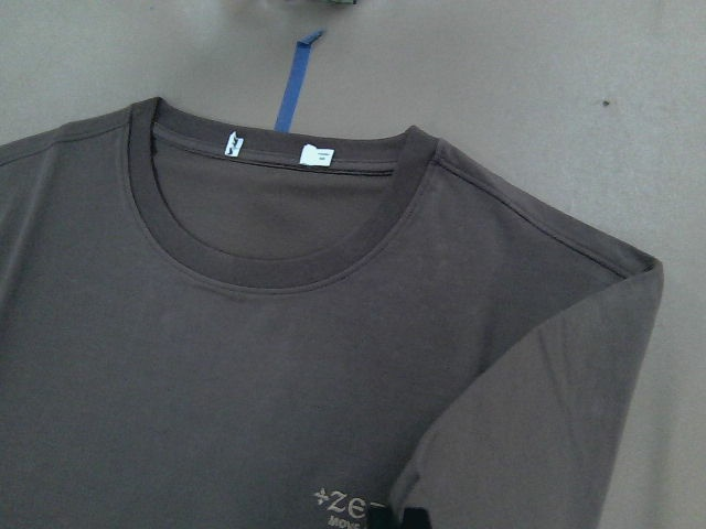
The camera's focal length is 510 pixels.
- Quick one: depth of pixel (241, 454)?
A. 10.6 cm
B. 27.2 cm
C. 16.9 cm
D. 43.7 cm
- B
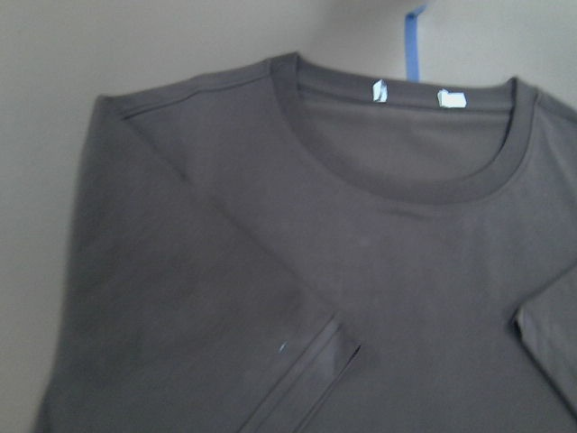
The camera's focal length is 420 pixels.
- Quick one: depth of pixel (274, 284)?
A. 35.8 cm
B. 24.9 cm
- B
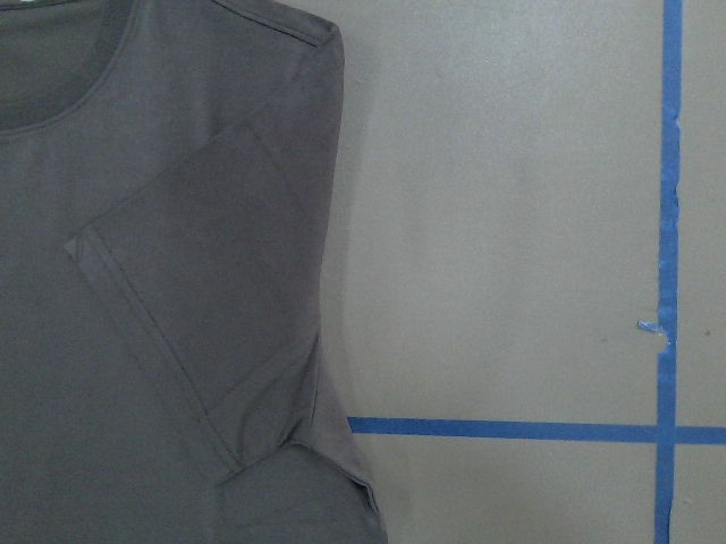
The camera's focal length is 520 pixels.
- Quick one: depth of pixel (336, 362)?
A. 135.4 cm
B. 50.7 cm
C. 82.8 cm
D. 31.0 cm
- D
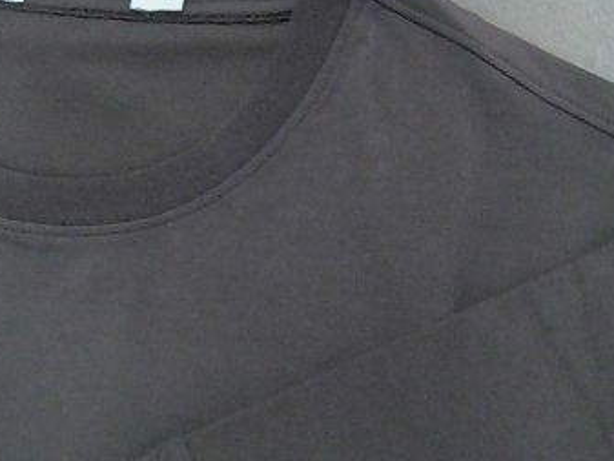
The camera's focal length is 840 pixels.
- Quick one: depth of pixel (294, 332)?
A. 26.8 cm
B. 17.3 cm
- A
